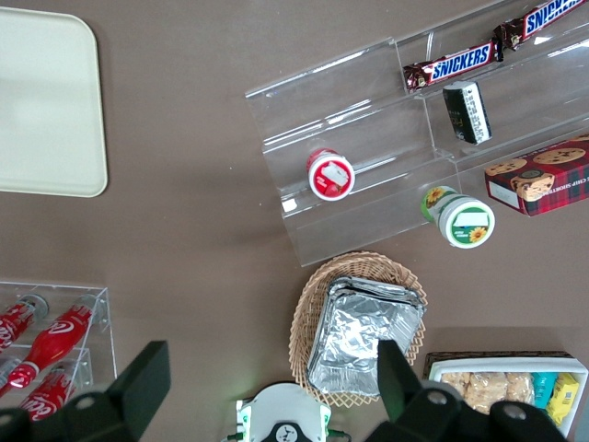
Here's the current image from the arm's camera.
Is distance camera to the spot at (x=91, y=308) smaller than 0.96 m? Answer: Yes
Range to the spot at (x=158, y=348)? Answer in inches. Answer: Close to 5.1 in.
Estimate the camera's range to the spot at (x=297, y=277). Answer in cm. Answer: The depth is 64.8 cm.
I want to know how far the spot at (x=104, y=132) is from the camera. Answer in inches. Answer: Estimated at 21.8 in.
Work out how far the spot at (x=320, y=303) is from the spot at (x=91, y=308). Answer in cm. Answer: Roughly 38.4 cm.
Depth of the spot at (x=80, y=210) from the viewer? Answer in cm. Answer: Its depth is about 59.2 cm.
